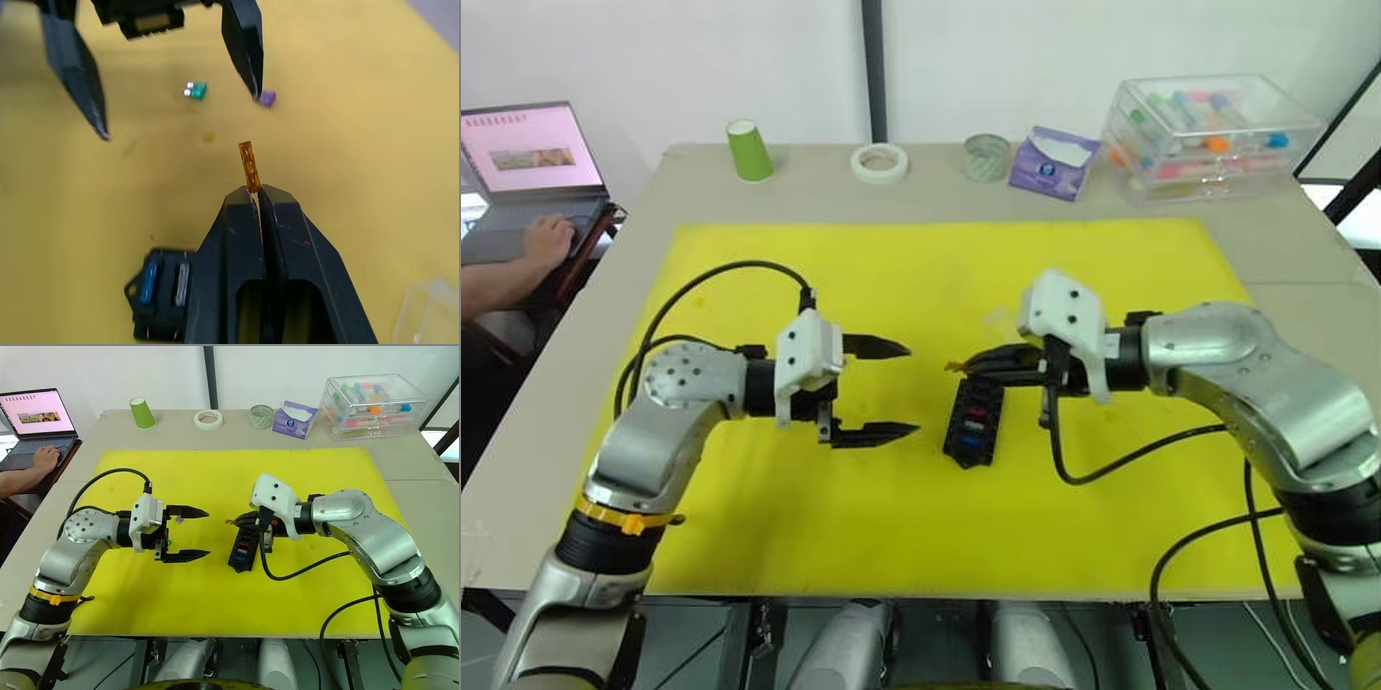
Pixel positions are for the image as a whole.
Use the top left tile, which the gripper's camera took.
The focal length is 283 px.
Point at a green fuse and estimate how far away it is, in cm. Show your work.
Pixel: (195, 90)
Edge pixels: (184, 91), (206, 91)
Apparent size = 206 − 184 = 22 px
Physical size ≈ 2.0 cm
Distance = focal length × physical size ÷ apparent size = 283 × 2.0 ÷ 22 = 25.7 cm
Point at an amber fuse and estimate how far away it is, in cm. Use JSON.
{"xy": [249, 167], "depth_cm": 10.4}
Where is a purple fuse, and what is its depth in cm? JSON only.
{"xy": [266, 97], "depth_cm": 26.1}
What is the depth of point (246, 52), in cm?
13.6
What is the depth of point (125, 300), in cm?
16.6
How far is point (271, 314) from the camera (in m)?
0.066
